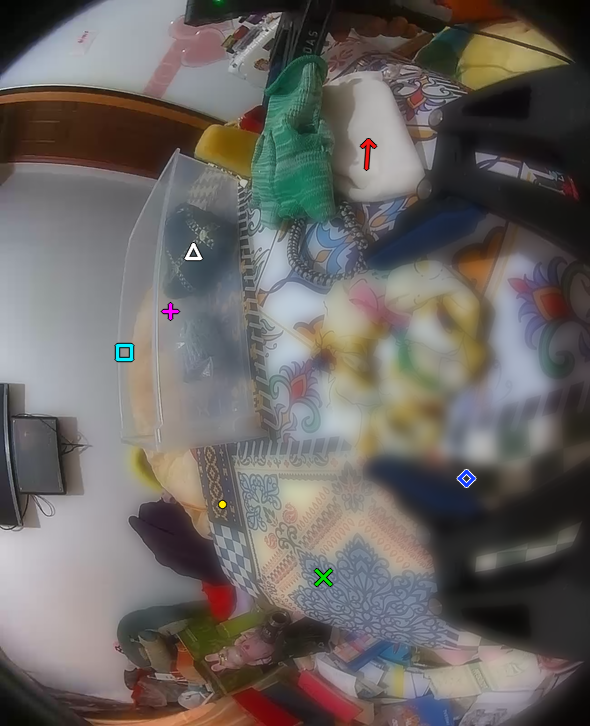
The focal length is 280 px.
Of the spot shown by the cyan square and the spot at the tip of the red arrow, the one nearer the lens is the spot at the tip of the red arrow.
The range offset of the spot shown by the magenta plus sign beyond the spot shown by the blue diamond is 6.8 cm.
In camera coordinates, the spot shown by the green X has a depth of 14.5 cm.
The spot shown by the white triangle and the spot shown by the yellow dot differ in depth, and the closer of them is the spot shown by the white triangle.
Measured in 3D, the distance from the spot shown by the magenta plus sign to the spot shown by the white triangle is 5.4 cm.
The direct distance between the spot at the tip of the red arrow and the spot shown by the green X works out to 26.6 cm.
